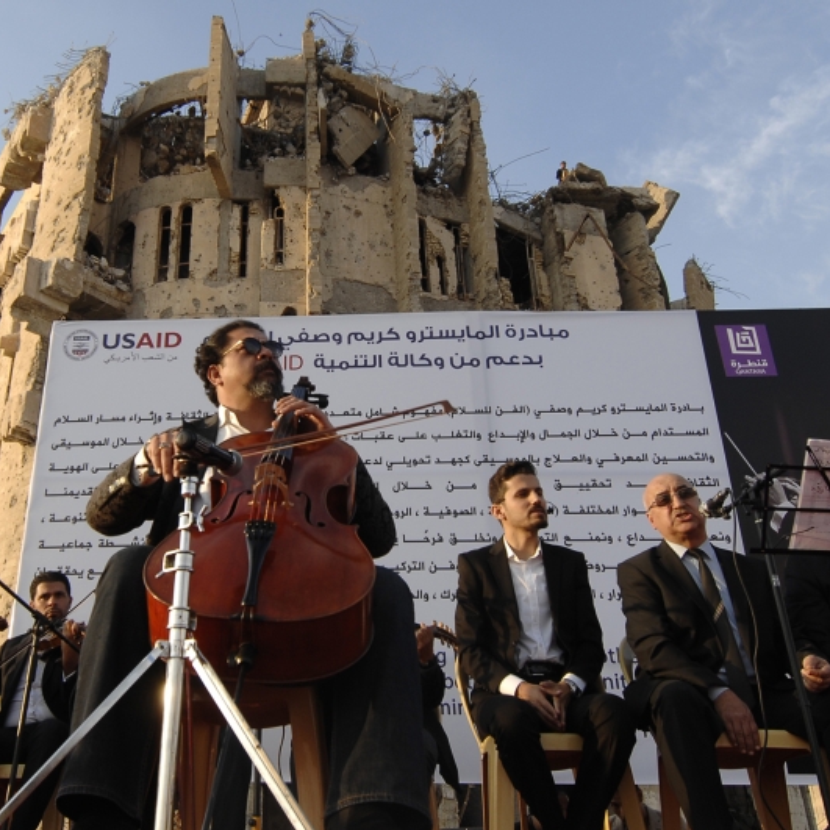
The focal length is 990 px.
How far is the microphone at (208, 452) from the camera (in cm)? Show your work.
Edge pixels: (176, 432), (239, 471)
True size across the line of sight ≈ 18.1 cm
Size in the image = √((239 - 176)² + (471 - 432)²) = 74 px
Distance = focal length · true size / size in the image = 990 · 18.1 / 74 = 242.1 cm
